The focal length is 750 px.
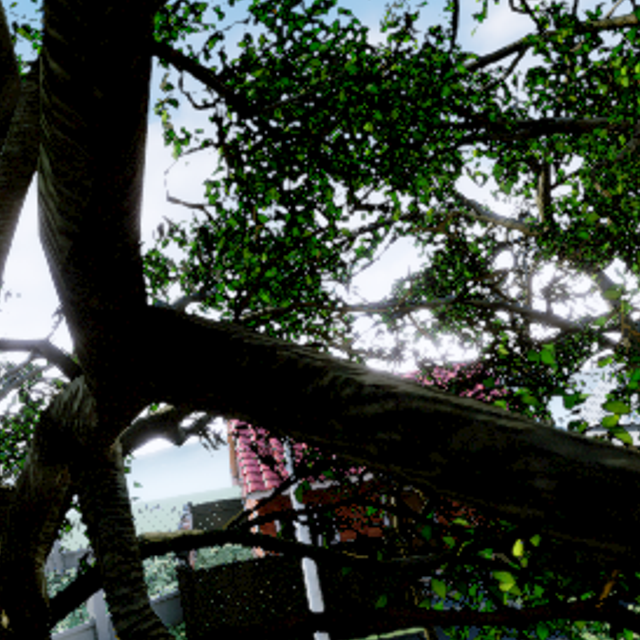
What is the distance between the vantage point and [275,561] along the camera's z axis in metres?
19.3

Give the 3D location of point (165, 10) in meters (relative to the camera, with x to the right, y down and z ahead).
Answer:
(-1.86, -3.58, 8.61)

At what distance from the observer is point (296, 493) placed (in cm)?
503

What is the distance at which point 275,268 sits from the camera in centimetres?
783

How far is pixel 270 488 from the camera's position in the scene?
2463cm

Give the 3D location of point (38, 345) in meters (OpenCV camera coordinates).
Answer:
(-2.58, 0.24, 6.51)

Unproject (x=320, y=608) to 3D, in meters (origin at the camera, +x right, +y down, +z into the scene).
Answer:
(-0.13, 6.15, 15.97)

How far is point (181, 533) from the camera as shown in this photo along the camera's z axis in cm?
423

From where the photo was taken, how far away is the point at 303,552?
430 cm

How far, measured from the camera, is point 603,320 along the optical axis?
7.21m

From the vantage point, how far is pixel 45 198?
3.47 ft

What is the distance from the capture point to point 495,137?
8.99 metres
